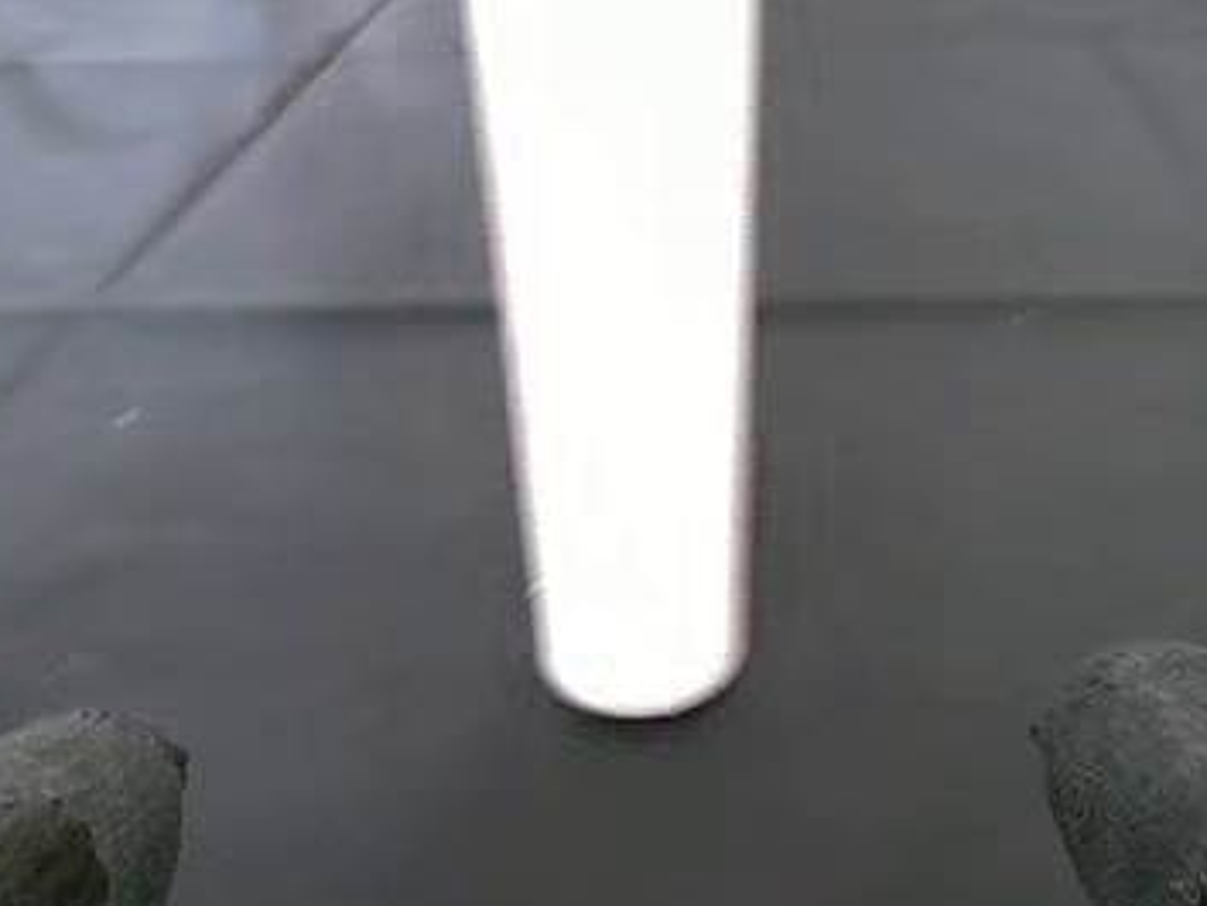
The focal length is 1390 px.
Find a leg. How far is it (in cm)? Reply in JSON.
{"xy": [637, 391], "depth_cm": 21.7}
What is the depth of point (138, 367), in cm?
38.5
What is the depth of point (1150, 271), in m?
0.38
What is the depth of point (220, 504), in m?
0.33
